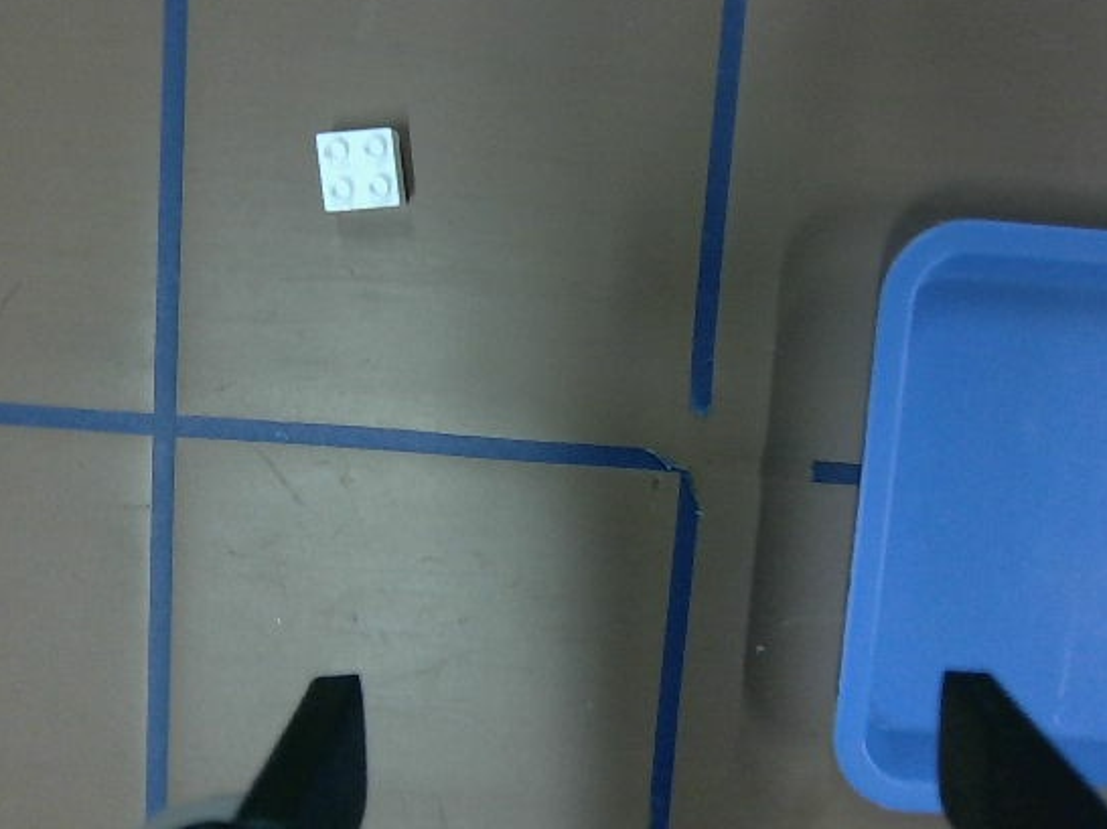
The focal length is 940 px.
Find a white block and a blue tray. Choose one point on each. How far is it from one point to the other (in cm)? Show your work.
White block: pixel (359, 161), depth ≈ 40.3 cm
Blue tray: pixel (1039, 546), depth ≈ 44.4 cm
Difference in the image plane ≈ 35.6 cm
Depth difference = 44.4 − 40.3 = 4.1 cm
Distance = √(difference in the image plane² + depth difference²) = √(35.6² + 4.1²) = 35.8 cm
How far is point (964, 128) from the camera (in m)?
0.419
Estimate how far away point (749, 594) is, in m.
0.445
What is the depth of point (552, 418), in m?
0.432
